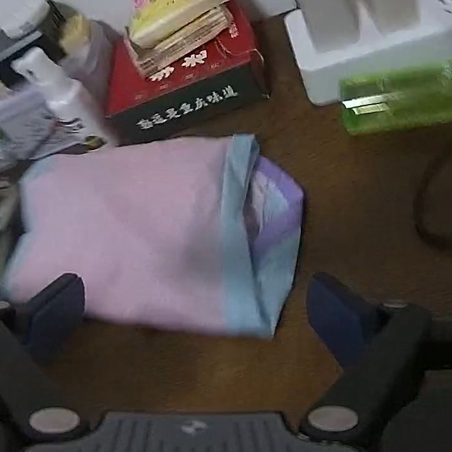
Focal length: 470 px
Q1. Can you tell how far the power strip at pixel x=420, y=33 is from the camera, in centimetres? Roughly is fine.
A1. Approximately 24 centimetres.

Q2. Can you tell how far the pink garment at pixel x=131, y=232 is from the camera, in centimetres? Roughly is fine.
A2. Approximately 25 centimetres.

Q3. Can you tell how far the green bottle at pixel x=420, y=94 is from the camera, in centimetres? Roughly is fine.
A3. Approximately 23 centimetres.

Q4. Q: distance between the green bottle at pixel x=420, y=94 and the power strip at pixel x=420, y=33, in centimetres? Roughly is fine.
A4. 4 centimetres

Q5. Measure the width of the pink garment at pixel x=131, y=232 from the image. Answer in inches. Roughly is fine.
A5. Looks like 4 inches.

